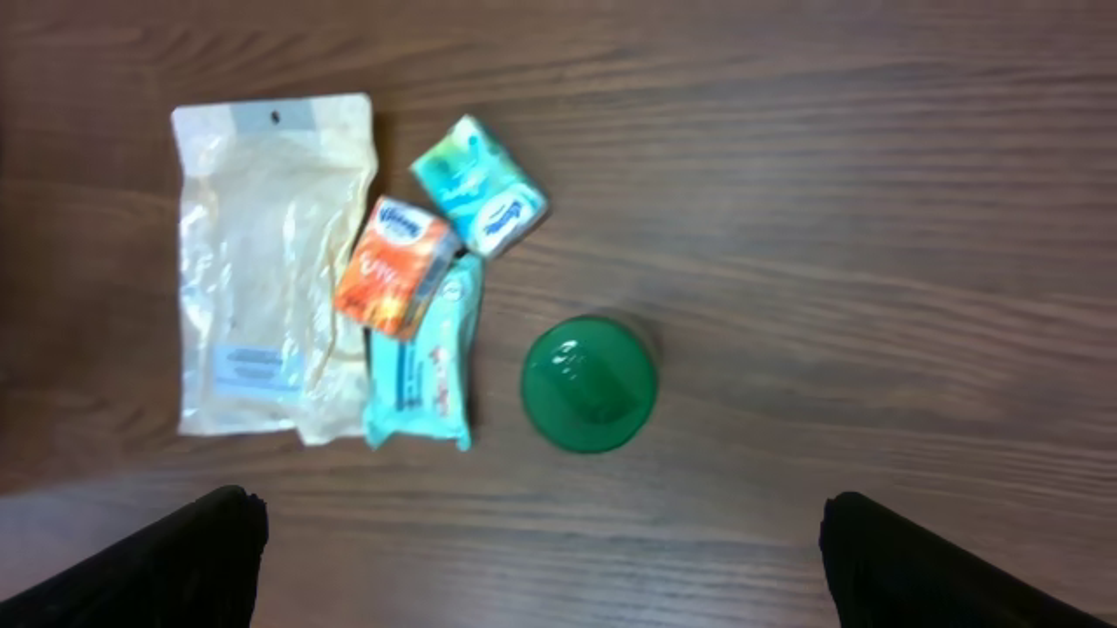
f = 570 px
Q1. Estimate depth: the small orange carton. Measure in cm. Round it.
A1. It's roughly 33cm from the lens.

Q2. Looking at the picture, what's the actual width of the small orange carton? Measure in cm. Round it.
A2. Best guess: 5cm.

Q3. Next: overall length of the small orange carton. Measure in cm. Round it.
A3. It measures roughly 7cm.

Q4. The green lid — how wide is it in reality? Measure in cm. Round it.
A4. The green lid: about 6cm.

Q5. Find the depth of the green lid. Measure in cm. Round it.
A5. 27cm.

